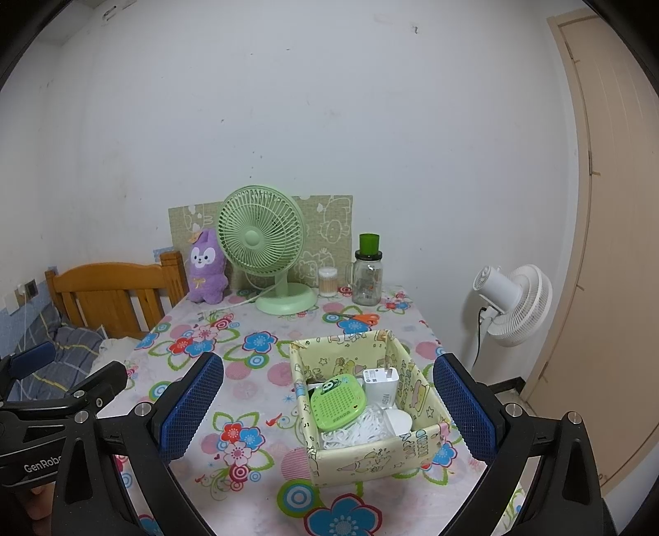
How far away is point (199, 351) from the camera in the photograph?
48.5 centimetres

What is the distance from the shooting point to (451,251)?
0.779m

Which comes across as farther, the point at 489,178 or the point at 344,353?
the point at 489,178

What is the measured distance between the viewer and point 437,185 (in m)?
0.697

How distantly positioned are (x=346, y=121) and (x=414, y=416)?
2.366ft

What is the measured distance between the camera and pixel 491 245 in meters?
0.774

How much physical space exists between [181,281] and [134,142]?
1.759ft

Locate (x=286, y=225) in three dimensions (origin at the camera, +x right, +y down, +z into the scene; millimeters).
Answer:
(-85, -118, 516)

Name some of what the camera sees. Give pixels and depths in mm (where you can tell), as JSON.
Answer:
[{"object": "green perforated gadget", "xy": [338, 400], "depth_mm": 292}, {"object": "white coiled cable", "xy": [354, 429]}, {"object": "pale yellow cartoon-print box", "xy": [362, 457], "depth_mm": 200}, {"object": "white charger plug", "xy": [382, 383], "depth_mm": 301}, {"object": "white floor fan", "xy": [515, 305], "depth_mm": 631}]

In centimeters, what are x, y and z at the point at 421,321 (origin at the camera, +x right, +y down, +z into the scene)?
(23.0, 9.5, 58.6)

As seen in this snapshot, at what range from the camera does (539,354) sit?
0.961m

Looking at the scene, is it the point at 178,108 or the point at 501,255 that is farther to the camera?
the point at 501,255

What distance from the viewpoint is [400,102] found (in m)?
0.596

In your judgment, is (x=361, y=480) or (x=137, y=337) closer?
(x=361, y=480)

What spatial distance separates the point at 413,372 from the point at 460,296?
2.191 ft

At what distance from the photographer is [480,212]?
73.0 cm

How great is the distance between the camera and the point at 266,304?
0.654m

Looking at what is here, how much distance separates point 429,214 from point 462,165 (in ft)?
0.685
